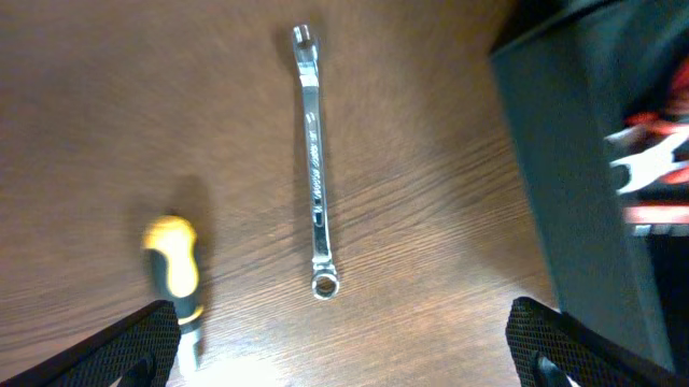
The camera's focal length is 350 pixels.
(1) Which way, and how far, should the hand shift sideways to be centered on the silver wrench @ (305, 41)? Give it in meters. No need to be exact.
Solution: Estimate: 0.02 m to the left.
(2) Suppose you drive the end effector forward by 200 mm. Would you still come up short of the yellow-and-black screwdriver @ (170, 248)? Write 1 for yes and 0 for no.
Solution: 0
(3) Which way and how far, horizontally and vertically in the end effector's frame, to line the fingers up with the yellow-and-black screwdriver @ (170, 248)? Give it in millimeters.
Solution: The gripper should go 101 mm to the left and 46 mm down.
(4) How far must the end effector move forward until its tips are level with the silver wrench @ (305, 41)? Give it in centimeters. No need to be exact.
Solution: Around 15 cm to go.
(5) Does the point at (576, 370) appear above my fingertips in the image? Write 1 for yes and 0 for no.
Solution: 0.
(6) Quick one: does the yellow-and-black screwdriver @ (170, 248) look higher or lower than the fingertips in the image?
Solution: The yellow-and-black screwdriver @ (170, 248) is higher in the image.
